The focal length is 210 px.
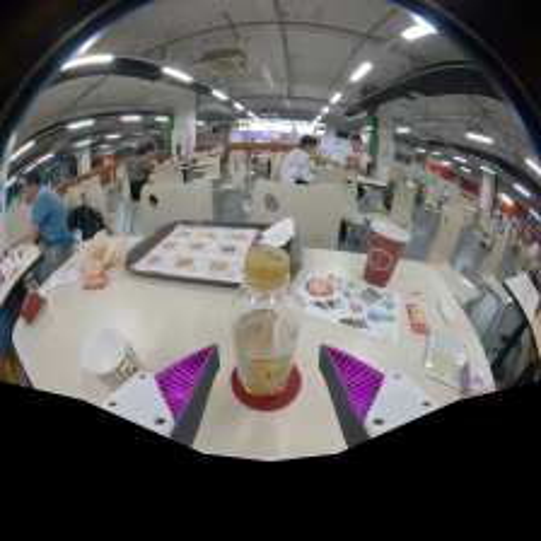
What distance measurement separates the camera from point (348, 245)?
6.778 ft

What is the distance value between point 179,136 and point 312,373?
22.169 ft

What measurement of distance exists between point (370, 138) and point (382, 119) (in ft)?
2.704

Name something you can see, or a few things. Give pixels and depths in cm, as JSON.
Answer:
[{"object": "red coaster", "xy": [266, 404], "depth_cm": 21.2}, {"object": "white table", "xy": [170, 327], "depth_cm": 30.2}]

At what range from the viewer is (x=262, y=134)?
20.128 ft

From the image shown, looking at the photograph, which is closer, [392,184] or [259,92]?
[392,184]

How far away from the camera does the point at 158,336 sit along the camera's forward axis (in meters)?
0.283

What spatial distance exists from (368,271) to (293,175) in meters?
1.999

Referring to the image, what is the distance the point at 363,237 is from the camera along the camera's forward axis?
7.406 ft

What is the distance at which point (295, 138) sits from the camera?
6.244 meters

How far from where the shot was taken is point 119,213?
287.7cm

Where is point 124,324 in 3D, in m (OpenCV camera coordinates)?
(-0.255, 0.096, 0.289)

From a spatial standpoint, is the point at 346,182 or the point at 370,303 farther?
the point at 346,182

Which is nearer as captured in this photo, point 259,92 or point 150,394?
point 150,394

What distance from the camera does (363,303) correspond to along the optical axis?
37.3cm

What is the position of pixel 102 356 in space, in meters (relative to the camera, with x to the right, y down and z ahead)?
(-0.238, 0.122, 0.201)

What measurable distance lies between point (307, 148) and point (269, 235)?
200.9cm

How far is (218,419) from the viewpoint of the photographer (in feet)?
0.626
